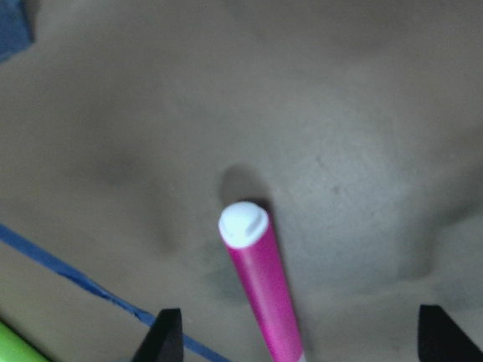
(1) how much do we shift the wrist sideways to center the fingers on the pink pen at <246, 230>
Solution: Just about 19 mm to the left.
